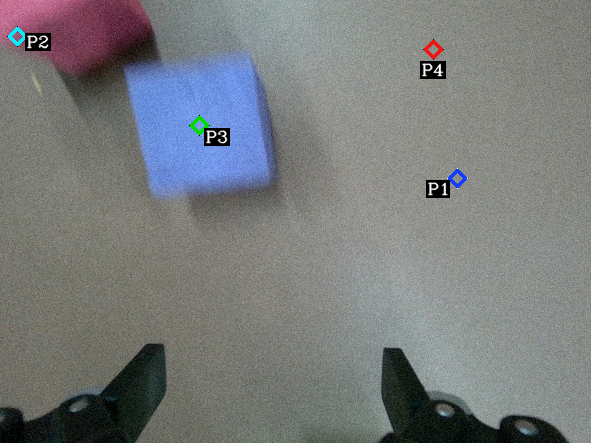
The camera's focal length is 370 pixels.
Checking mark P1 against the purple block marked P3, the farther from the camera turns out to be mark P1.
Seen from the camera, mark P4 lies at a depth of 23.1 centimetres.
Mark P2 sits 18.2 centimetres from the camera.
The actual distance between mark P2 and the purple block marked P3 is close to 9.9 centimetres.
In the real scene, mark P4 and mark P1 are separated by 8.4 centimetres, point to point.
